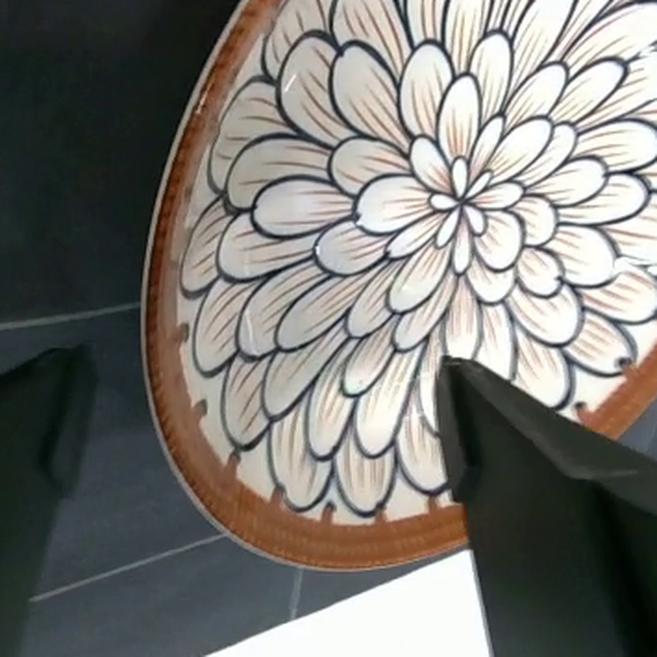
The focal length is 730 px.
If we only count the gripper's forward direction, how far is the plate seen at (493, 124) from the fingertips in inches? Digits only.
3.0
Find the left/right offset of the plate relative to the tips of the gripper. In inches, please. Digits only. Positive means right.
+2.4
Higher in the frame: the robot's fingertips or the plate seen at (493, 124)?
the plate seen at (493, 124)
